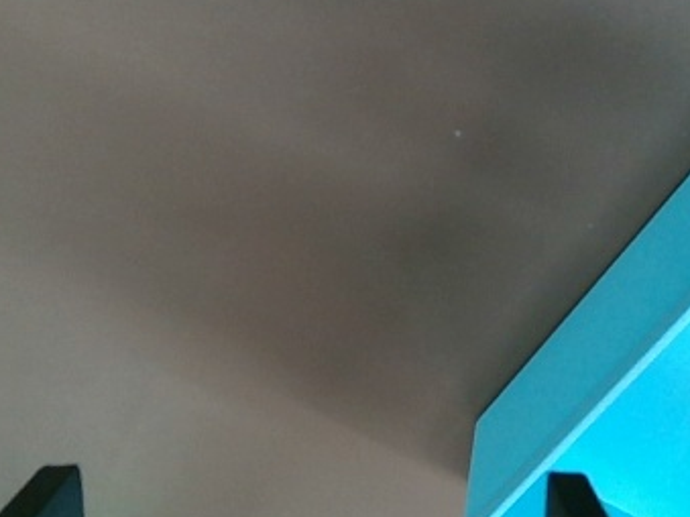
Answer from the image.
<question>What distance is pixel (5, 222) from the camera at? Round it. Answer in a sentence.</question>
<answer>Pixel (5, 222) is at a depth of 48 centimeters.</answer>
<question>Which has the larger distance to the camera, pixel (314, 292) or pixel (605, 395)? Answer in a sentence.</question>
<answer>Checking pixel (314, 292) against pixel (605, 395), the farther from the camera turns out to be pixel (314, 292).</answer>
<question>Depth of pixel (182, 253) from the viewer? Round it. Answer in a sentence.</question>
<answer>In camera coordinates, pixel (182, 253) has a depth of 47 centimeters.</answer>
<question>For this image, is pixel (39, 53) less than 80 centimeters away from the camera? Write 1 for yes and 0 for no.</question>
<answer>1</answer>
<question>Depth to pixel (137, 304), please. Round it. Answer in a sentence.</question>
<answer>The depth of pixel (137, 304) is 49 centimeters.</answer>
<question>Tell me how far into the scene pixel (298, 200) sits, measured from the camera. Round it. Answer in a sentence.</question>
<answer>Pixel (298, 200) has a depth from the camera of 44 centimeters.</answer>
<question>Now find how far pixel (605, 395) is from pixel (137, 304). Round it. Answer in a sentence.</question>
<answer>The 3D distance between pixel (137, 304) and pixel (605, 395) comes to 28 centimeters.</answer>
